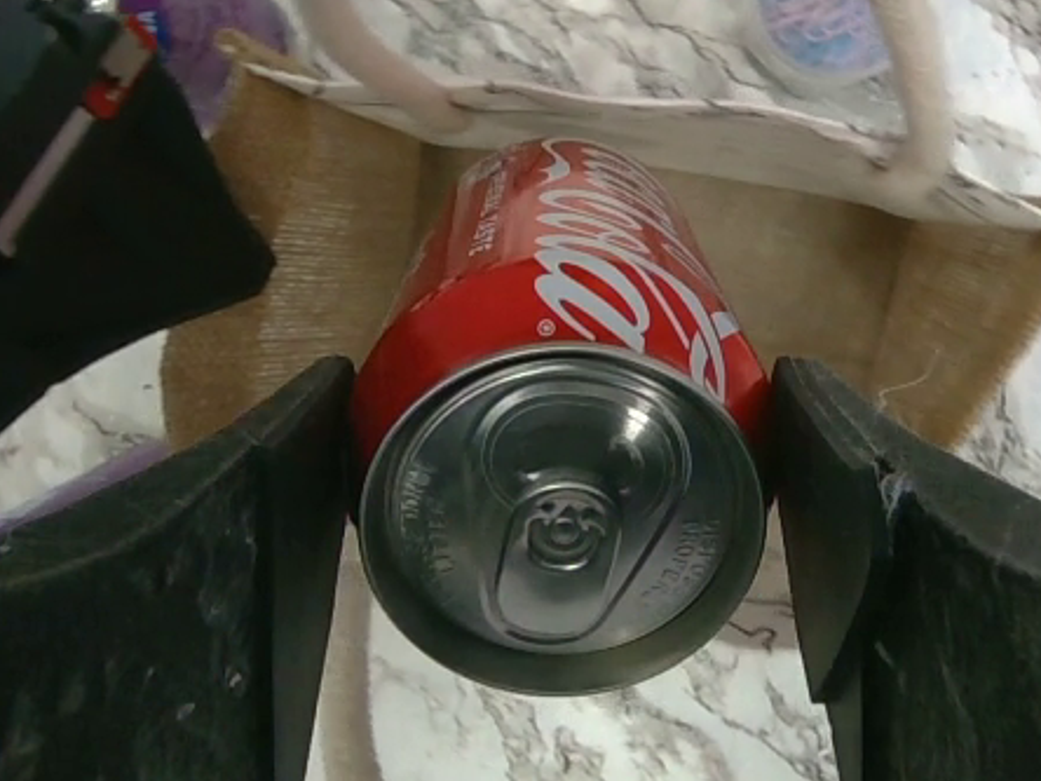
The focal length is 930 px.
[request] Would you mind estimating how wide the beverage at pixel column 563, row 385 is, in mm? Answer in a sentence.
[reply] The breadth of the beverage at pixel column 563, row 385 is about 56 mm.
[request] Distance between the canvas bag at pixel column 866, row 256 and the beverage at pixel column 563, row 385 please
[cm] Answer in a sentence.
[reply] Measured in 3D, the distance from the canvas bag at pixel column 866, row 256 to the beverage at pixel column 563, row 385 is 26.7 cm.
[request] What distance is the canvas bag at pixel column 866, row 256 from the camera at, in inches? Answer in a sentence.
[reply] Looking through the camera, the canvas bag at pixel column 866, row 256 is about 14.2 in away.
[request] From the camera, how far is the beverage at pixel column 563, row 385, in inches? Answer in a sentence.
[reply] Along the camera's viewing axis, the beverage at pixel column 563, row 385 is 4.6 in out.
